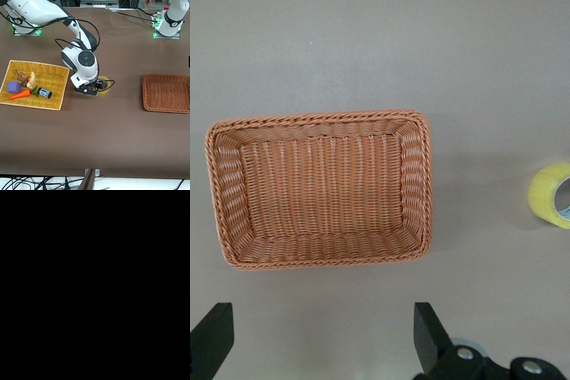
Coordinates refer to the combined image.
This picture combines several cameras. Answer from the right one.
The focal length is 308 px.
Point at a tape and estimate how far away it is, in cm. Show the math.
Location: (542, 190)
Endpoints: (560, 163), (560, 227)
Size in the image = 227 - 163 = 64 px
Physical size ≈ 11.0 cm
Distance = focal length * physical size / size in the image = 308 * 11.0 / 64 = 52.9 cm
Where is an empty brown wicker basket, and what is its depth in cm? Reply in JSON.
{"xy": [318, 261], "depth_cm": 50.6}
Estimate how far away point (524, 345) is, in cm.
61.5
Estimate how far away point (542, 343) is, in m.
0.615
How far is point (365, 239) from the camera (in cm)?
54.4
